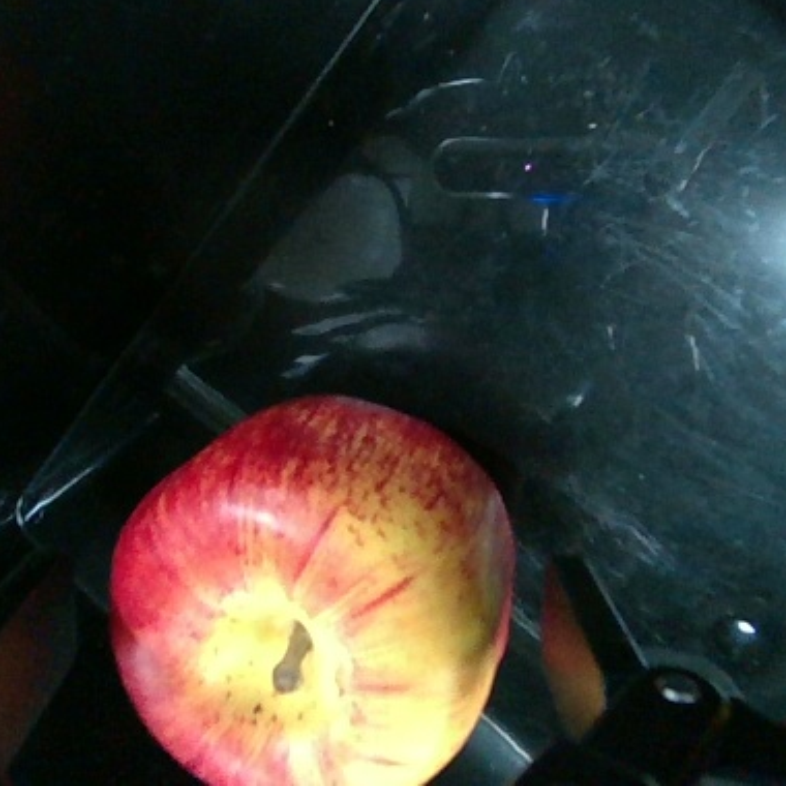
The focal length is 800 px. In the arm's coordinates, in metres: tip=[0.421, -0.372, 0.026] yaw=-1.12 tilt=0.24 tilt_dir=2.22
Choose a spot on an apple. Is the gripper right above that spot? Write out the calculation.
Apple: at (313, 578)
Where the gripper would land: (307, 601)
Error right in the image: about 0.013 m
Error up in the image: about 0.025 m
Image right, in the arm's axes = (cos(yaw), sin(yaw)) = (cos(-1.12), sin(-1.12)) = (0.436, -0.900)
Image up, in the arm's axes = (-sin(yaw), cos(yaw)) = (0.900, 0.436)
Move = error right * image right + error up * image up = 0.013 * (0.436, -0.900) + 0.025 * (0.900, 0.436) = (0.028, -0.001) m
Target = tip + move = (0.421, -0.372) + (0.028, -0.001) = (0.449, -0.373) m
Length of the move = sqrt(0.028^2 + (-0.001)^2) = 0.028 m
Lined up (within 0.02 m)? 0.028 >= 0.02, so no
